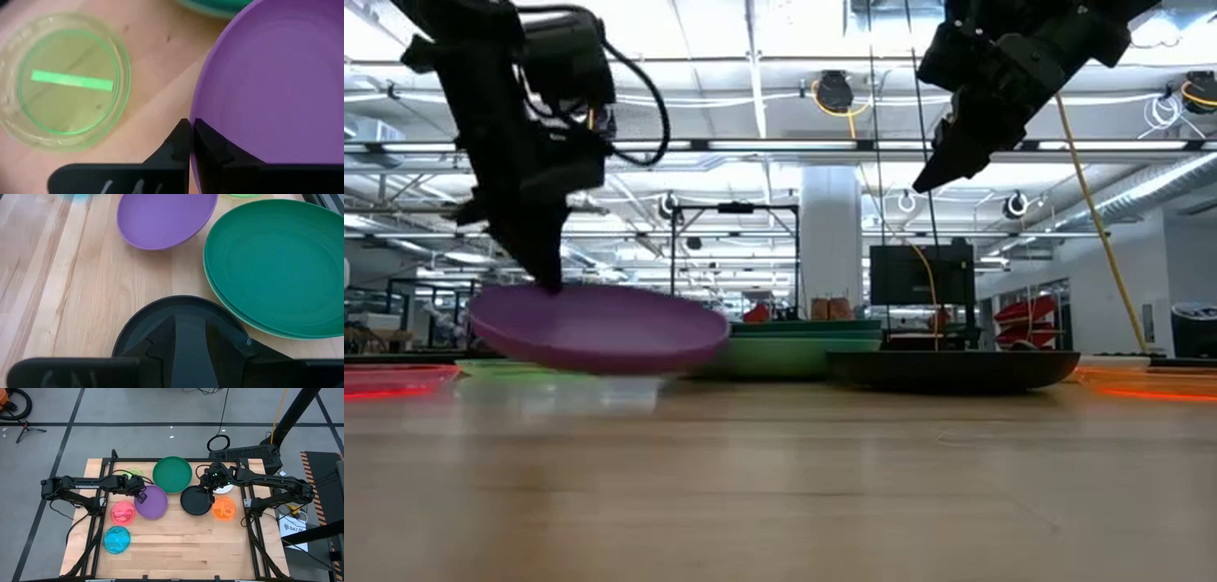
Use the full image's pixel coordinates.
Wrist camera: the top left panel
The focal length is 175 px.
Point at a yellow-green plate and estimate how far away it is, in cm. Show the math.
Position in the image: (64, 80)
Edges: (65, 13), (65, 150)
Size in pixels = 150 - 13 = 137 px
Actual size ≈ 16.5 cm
Distance from the camera = focal length · actual size / size in pixels = 175 · 16.5 / 137 = 21.1 cm
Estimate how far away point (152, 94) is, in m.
0.200
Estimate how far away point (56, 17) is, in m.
0.212
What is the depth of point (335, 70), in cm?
13.5
